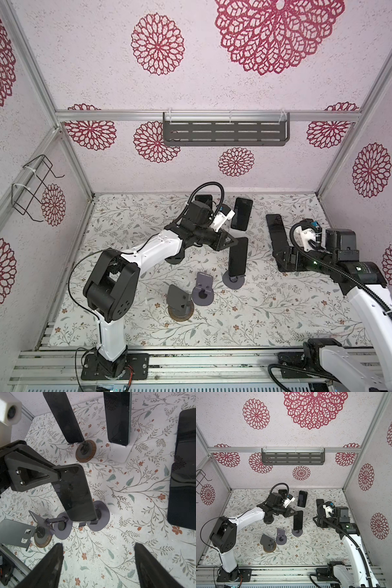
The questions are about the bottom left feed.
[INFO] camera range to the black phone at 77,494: 9 inches
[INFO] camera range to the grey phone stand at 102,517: 13 inches
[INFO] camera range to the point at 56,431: 22 inches
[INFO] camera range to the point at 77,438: 14 inches
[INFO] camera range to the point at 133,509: 12 inches
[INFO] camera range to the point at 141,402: 15 inches
